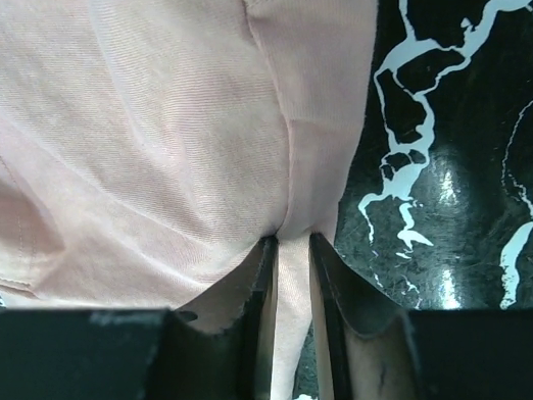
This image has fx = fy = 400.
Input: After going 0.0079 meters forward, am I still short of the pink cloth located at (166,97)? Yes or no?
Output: yes
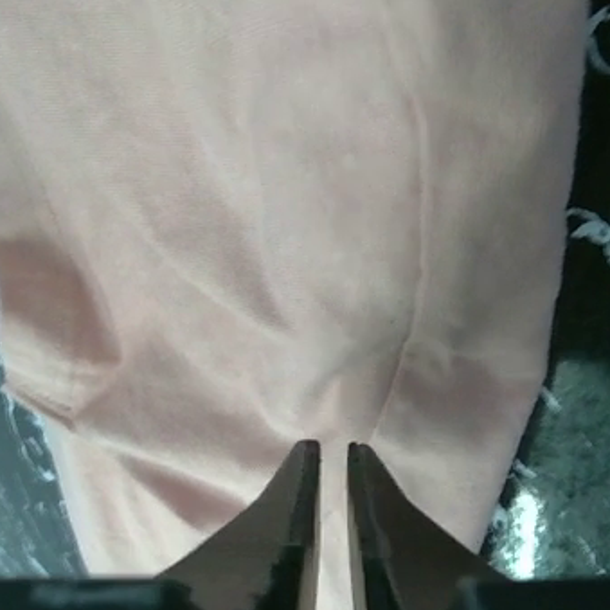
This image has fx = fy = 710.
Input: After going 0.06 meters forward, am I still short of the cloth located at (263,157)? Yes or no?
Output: no
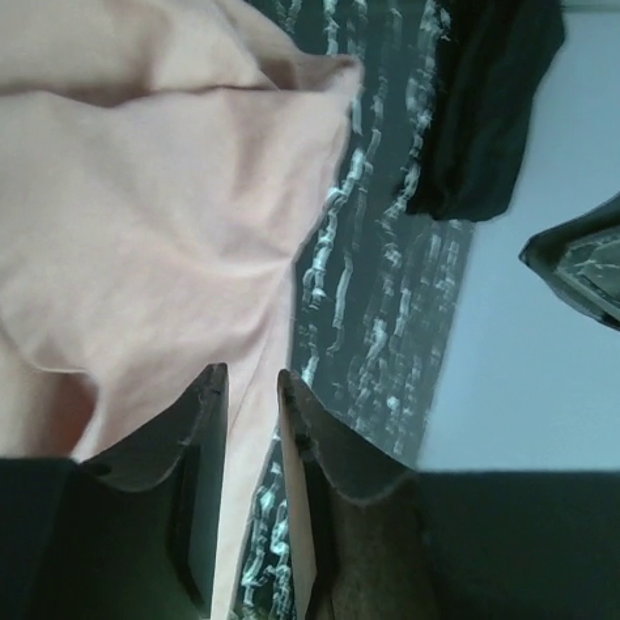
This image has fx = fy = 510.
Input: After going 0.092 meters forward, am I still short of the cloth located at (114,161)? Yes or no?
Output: no
